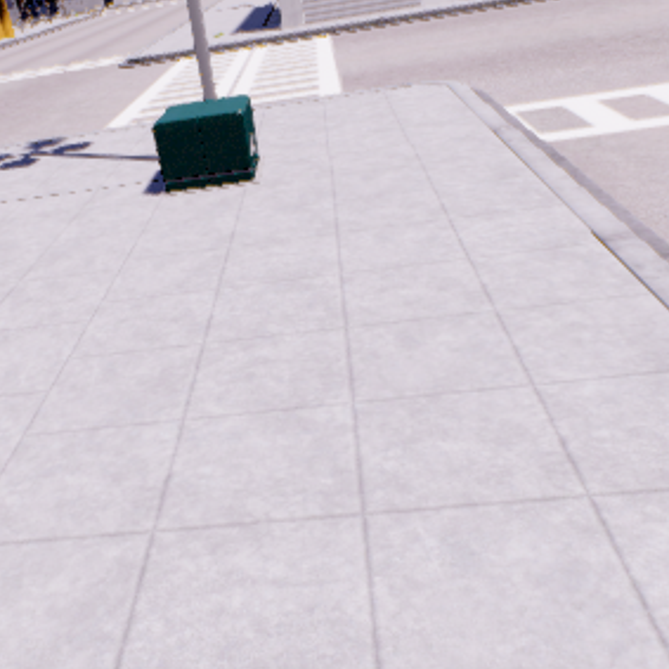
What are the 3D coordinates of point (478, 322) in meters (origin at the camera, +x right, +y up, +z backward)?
(1.14, 0.07, -6.39)

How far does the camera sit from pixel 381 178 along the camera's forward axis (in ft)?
34.9

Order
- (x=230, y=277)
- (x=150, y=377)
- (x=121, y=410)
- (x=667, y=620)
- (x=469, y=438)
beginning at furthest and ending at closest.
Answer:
(x=230, y=277)
(x=150, y=377)
(x=121, y=410)
(x=469, y=438)
(x=667, y=620)

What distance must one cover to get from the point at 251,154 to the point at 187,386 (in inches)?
242

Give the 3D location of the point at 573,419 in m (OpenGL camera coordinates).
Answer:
(1.50, -0.57, -5.00)

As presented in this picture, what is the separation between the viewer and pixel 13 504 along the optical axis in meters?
4.70

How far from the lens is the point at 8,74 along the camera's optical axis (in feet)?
119

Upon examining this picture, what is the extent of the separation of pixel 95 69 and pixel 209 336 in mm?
29167

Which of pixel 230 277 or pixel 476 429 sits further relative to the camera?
pixel 230 277

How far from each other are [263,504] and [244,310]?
2967 mm

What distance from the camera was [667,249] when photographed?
7.84 m

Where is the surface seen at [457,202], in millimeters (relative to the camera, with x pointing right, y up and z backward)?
(1388, 1510, -9315)

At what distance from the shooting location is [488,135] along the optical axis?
39.4 ft

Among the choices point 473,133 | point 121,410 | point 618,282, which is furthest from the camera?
point 473,133

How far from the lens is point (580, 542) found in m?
3.98

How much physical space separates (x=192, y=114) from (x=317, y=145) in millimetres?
2568

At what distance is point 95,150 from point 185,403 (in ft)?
36.0

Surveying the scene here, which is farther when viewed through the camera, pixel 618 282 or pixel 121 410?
pixel 618 282

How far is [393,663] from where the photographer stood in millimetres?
3360

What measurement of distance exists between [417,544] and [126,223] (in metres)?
7.54

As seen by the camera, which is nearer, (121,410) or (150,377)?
(121,410)

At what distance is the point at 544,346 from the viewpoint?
5.92m

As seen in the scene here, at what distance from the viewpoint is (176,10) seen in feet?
221
